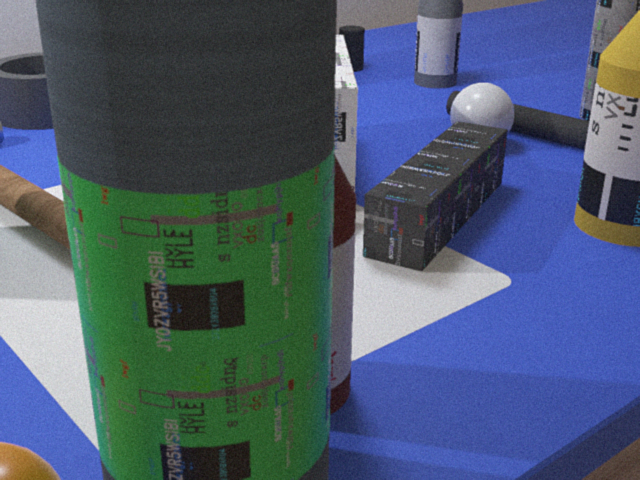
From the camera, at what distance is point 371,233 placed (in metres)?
0.52

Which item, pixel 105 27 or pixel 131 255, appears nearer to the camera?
pixel 105 27

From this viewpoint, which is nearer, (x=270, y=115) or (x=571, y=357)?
(x=270, y=115)

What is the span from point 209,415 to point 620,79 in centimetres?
37.1

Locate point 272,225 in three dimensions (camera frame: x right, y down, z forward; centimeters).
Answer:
(-1.4, -0.4, 23.8)

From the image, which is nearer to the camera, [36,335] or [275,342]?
[275,342]

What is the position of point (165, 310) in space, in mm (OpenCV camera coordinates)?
(-46, 21, 242)

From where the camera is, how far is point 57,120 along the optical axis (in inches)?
9.31

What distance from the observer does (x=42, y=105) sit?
0.74m

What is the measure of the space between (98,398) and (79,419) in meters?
0.11

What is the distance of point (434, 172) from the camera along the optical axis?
1.773 feet

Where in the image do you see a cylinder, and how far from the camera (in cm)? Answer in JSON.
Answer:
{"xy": [354, 45], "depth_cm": 93.3}

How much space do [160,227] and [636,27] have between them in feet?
1.28

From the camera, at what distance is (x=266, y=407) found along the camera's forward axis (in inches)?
10.42

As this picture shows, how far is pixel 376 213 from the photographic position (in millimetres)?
510

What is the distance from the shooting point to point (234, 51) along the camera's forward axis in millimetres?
211

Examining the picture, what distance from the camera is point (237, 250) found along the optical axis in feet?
0.77

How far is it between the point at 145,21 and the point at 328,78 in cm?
5.9
